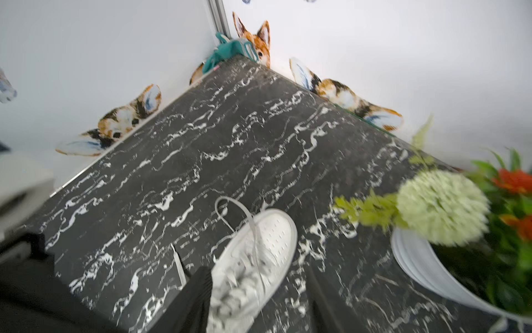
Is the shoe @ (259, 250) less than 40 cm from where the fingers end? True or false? true
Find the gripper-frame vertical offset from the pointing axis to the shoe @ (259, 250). down by 12.5 cm
